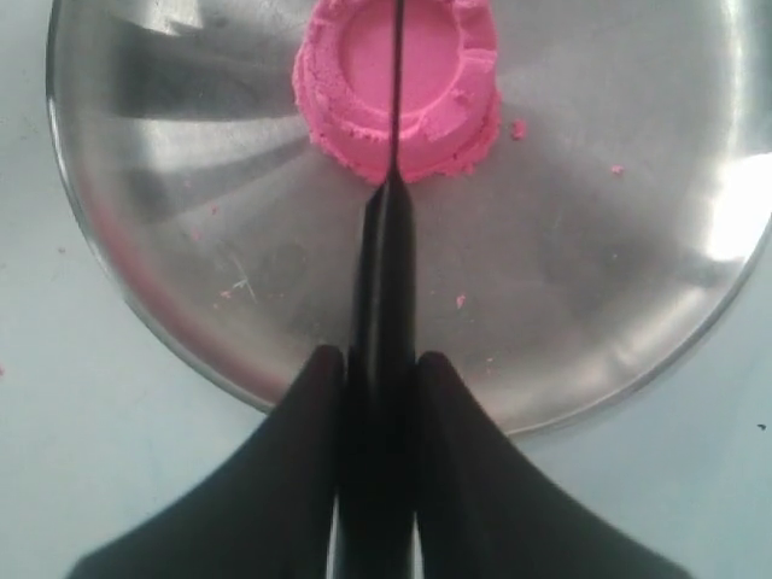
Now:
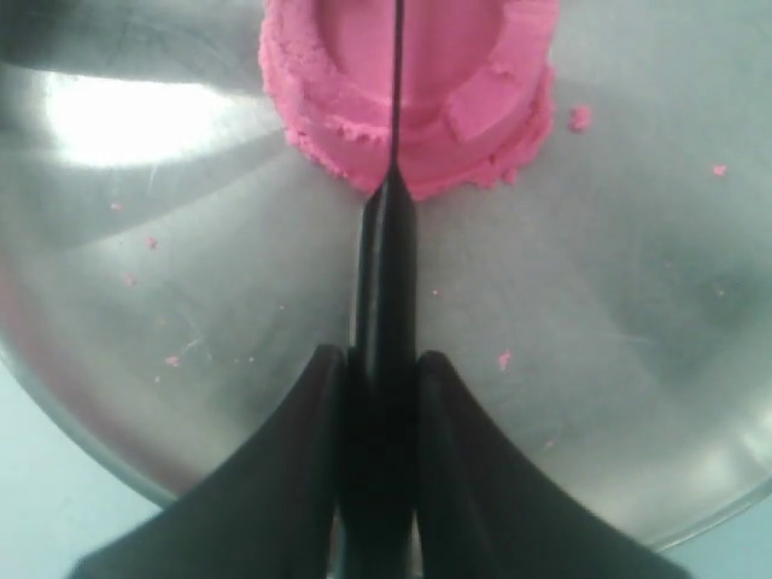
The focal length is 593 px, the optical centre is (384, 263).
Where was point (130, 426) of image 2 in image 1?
[197, 338]
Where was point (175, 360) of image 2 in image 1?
[228, 293]
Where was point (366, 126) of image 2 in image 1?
[368, 129]
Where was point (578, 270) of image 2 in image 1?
[515, 237]
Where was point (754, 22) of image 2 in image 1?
[647, 63]
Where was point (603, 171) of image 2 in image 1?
[535, 168]
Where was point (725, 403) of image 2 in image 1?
[614, 331]
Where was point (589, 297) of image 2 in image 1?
[522, 256]
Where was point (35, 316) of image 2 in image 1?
[130, 261]
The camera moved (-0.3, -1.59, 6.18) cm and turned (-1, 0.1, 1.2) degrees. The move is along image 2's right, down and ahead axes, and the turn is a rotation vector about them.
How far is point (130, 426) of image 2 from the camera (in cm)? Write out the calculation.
In image 1: (197, 338)
Lens distortion: small
With the camera's turn undone = (197, 338) rotated by (1, -0.1, -1.2) degrees = (198, 331)
Shift in y = 331 − 426 = -95 px
Pixels from centre = 331 − 263 = 68 px
Depth = (focal length × move down − pixels from centre × move ahead) / shift = (593 × (-1.59) − 68 × 6.18) / (-95) = (-942.87 − 420.24) / (-95) = -1363.11 / (-95) = 14.3 cm
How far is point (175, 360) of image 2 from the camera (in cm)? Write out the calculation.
In image 1: (228, 293)
Lens distortion: small
With the camera's turn undone = (228, 293) rotated by (1, -0.1, -1.2) degrees = (228, 286)
Shift in y = 286 − 360 = -74 px
Pixels from centre = 286 − 263 = 23 px
Depth = (focal length × move down − pixels from centre × move ahead) / shift = (593 × (-1.59) − 23 × 6.18) / (-74) = (-942.87 − 142.14) / (-74) = -1085.01 / (-74) = 14.7 cm
